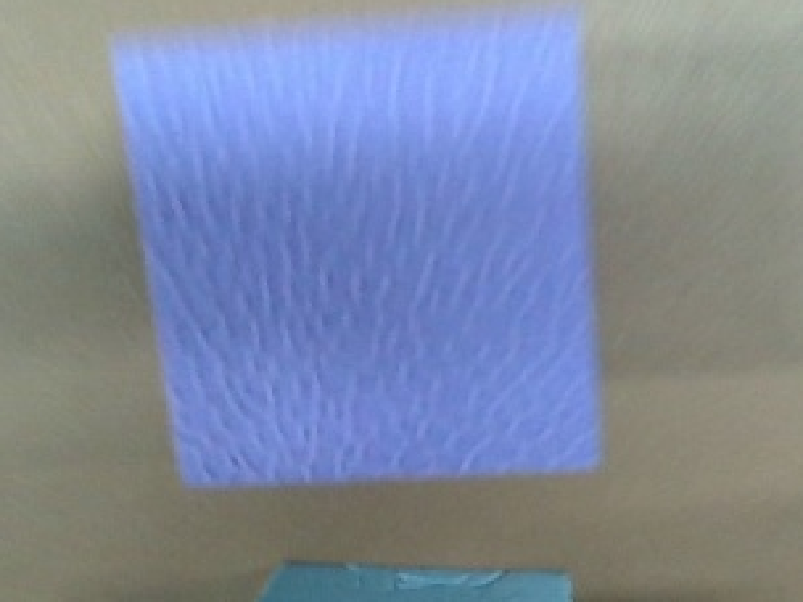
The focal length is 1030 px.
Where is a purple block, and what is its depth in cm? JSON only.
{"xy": [363, 220], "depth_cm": 19.6}
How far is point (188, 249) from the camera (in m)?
0.197
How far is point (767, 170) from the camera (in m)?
0.182
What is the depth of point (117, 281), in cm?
19.3
